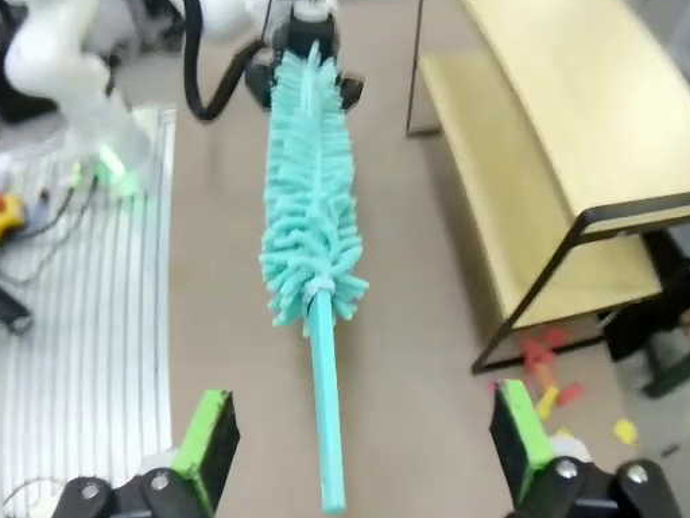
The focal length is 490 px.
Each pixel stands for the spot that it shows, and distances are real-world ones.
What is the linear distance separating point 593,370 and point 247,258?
0.513 metres

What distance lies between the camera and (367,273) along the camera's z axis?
2.208 ft

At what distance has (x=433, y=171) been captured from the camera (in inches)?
29.47

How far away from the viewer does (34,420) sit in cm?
70.9

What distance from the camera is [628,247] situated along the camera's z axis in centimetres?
49.7

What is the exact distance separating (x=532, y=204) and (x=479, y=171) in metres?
0.073

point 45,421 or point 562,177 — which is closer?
point 562,177

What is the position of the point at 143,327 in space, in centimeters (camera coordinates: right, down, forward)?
(-35.2, 12.0, 79.6)

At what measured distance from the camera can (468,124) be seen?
22.85 inches

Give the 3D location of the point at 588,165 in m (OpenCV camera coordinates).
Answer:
(0.181, -0.069, 0.325)

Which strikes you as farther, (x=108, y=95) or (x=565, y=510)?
(x=108, y=95)

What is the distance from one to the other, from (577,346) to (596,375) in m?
0.050

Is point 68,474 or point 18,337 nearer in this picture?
point 68,474

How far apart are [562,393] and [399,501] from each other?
0.832 feet

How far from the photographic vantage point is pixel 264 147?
78.1cm

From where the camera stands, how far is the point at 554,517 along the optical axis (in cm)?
8.2

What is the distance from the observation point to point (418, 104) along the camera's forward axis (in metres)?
0.811
